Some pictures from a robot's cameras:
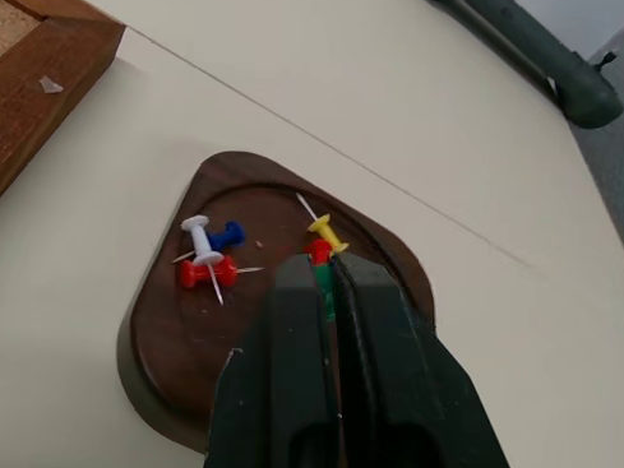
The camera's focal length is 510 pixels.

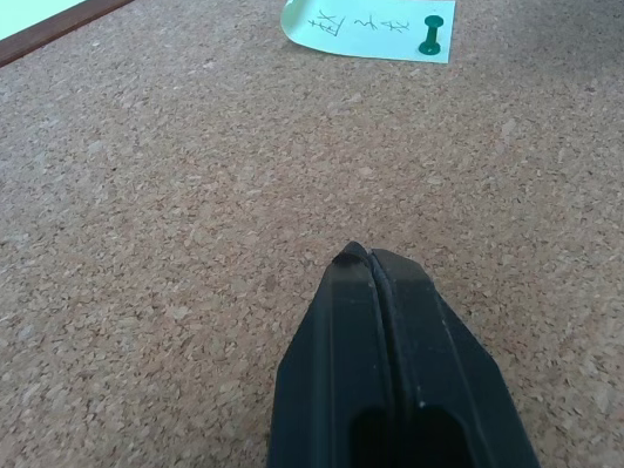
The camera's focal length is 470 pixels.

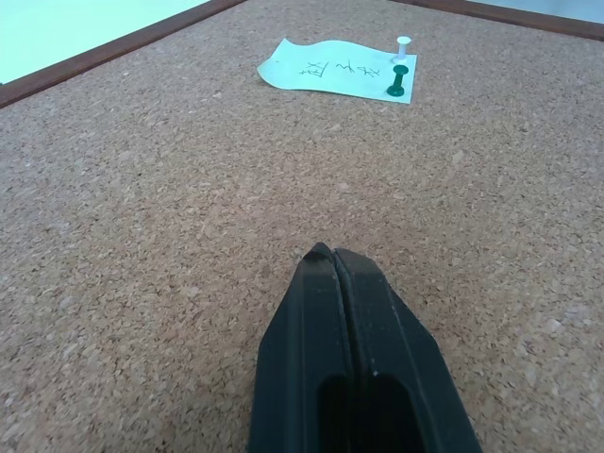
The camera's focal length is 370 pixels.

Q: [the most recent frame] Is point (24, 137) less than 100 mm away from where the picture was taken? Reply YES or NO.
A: NO
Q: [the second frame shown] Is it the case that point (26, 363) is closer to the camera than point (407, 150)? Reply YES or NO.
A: YES
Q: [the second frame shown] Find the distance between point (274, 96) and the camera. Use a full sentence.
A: From where the picture was taken, point (274, 96) is about 157 mm away.
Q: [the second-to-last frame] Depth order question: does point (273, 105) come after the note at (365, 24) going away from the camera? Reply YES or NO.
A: NO
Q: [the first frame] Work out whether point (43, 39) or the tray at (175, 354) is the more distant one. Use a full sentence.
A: Checking point (43, 39) against the tray at (175, 354), the farther from the camera turns out to be point (43, 39).
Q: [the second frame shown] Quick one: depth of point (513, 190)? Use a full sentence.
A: Relative to the camera, point (513, 190) sits at a depth of 120 mm.
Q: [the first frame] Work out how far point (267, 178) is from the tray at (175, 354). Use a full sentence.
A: The Euclidean distance from point (267, 178) to the tray at (175, 354) measures 78 mm.
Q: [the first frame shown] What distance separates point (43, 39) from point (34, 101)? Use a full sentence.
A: The segment joining point (43, 39) and point (34, 101) has a length of 30 mm.
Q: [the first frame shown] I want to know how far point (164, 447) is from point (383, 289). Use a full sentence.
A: Point (383, 289) lies at a distance from point (164, 447) of about 74 mm.
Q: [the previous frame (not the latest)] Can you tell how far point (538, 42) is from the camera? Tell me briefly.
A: The distance from the camera to point (538, 42) is 165 mm.
